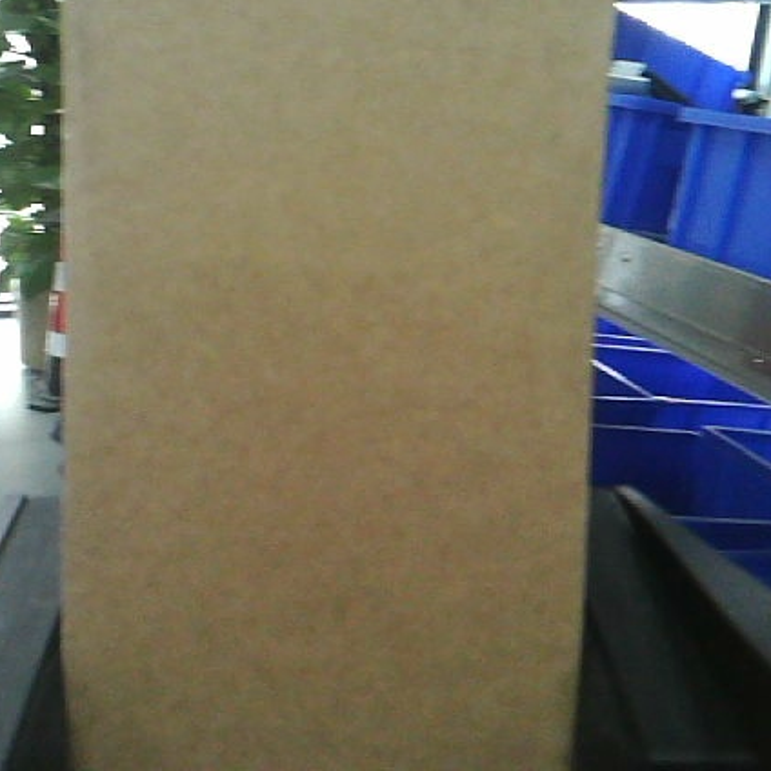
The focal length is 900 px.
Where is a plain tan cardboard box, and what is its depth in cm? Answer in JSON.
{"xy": [335, 355], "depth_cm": 8.3}
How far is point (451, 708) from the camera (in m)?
0.084
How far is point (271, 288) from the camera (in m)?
0.083
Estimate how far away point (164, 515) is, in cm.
8.3
